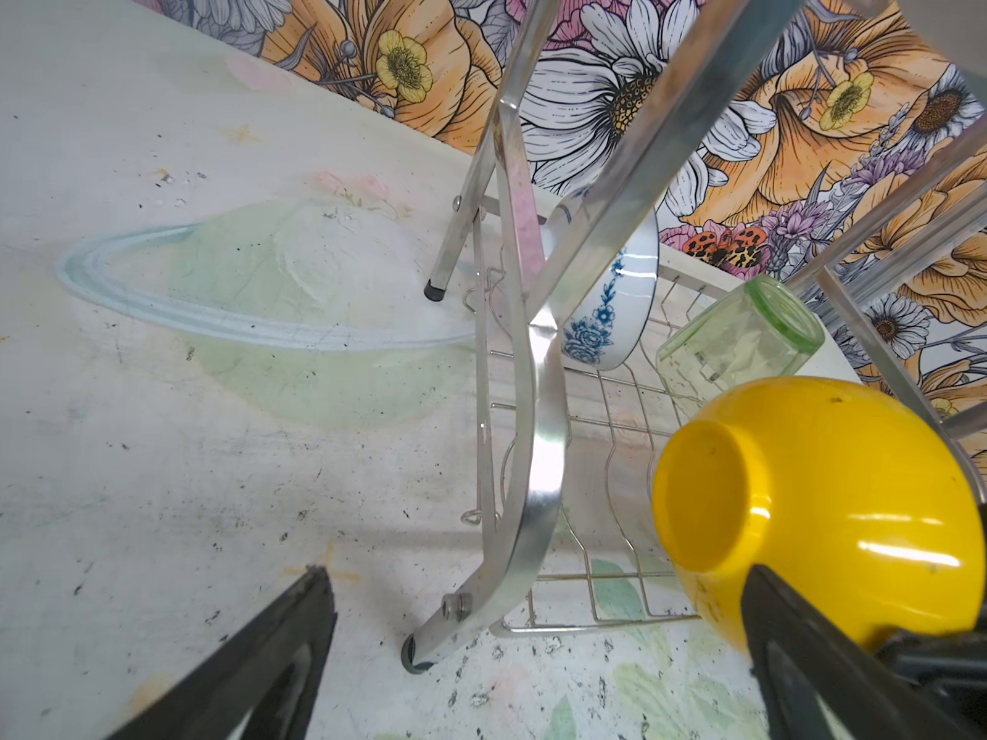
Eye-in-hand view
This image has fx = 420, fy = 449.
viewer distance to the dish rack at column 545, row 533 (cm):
11.4
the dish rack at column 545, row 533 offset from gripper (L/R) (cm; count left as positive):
-0.2
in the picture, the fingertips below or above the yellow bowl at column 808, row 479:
below
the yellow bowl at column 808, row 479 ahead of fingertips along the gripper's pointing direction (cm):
3.7
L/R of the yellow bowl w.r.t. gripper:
right
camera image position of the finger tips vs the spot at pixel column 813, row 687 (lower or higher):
higher
